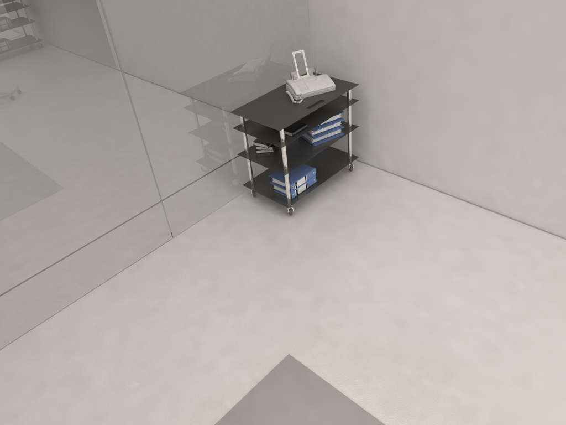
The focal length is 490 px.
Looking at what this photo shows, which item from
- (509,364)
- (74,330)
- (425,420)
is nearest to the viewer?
(425,420)

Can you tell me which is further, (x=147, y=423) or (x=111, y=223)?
(x=111, y=223)

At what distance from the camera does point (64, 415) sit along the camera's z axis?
2914 mm

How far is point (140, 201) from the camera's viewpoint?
3743 millimetres

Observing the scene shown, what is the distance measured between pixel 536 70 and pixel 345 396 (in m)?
2.43

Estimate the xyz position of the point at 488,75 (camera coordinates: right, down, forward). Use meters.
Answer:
(1.46, -0.97, 3.48)

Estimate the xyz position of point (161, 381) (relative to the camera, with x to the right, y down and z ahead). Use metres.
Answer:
(-0.76, 1.04, 3.04)

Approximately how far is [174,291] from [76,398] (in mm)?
956

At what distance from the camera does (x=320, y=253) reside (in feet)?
12.5

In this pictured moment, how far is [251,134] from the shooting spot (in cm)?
396

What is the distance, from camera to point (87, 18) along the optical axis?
2.96 m

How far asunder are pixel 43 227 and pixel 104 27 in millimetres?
1354

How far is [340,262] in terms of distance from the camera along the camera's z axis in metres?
3.72

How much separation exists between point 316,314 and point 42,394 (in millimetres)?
1800

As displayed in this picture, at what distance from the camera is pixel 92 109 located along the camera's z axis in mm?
3190

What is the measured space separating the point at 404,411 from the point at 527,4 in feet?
8.50

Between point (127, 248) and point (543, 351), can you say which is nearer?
point (543, 351)

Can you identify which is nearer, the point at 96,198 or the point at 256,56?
the point at 96,198

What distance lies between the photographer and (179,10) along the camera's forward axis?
3384 mm

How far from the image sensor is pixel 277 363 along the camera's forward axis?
10.1ft

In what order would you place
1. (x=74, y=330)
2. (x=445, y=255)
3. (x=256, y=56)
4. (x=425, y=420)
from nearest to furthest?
1. (x=425, y=420)
2. (x=74, y=330)
3. (x=445, y=255)
4. (x=256, y=56)

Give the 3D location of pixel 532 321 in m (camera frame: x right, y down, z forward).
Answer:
(1.59, 0.70, 3.14)

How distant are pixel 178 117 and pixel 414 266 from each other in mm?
2091
